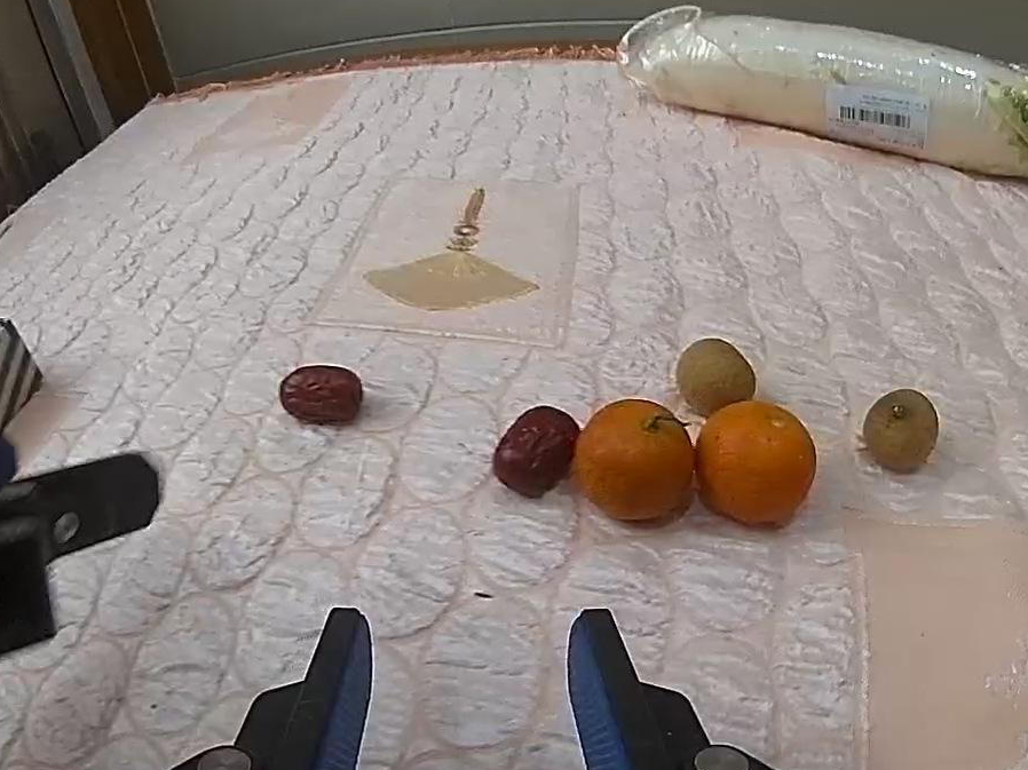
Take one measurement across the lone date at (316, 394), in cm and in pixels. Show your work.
Real size ~ 3.0 cm
Endpoints: (278, 393), (363, 397)
Size in pixels = sqrt((363 - 278)**2 + (397 - 393)**2) = 85 px
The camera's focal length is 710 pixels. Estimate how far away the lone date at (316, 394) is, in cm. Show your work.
Distance from the camera = focal length * real size / size in pixels = 710 * 3.0 / 85 = 25.1 cm
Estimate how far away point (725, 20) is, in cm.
33.6
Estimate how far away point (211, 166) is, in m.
0.44
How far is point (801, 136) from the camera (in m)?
0.34
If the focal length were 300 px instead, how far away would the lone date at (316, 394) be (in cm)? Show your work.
Distance from the camera = focal length * real size / size in pixels = 300 * 3.0 / 85 = 10.6 cm
